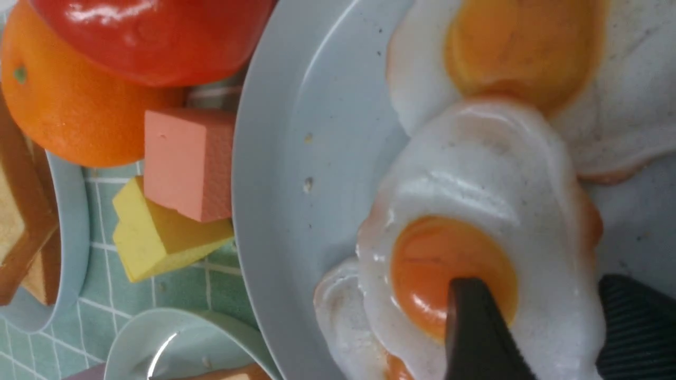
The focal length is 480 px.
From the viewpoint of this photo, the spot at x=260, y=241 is 0.187 m away.
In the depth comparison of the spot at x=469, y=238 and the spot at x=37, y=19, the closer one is the spot at x=469, y=238.
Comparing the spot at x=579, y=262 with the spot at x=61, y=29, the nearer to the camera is the spot at x=579, y=262.
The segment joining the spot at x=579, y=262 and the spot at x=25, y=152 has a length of 0.308 m.
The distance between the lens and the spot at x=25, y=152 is 0.289 m.
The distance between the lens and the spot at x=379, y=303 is 0.145 m.
